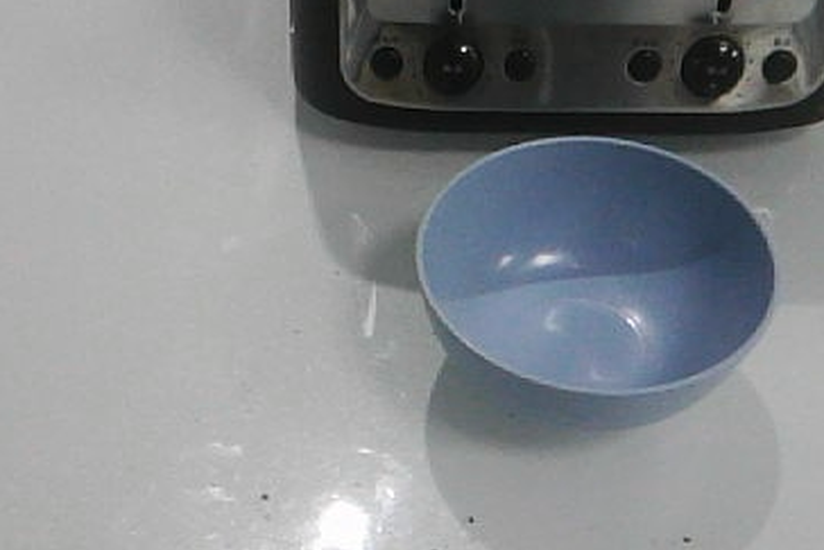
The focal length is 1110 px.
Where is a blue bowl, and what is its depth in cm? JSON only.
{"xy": [598, 281], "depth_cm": 47.9}
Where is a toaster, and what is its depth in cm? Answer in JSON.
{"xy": [594, 5], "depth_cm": 48.6}
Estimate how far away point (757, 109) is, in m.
0.51
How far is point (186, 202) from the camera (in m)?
0.52
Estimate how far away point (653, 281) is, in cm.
47.1
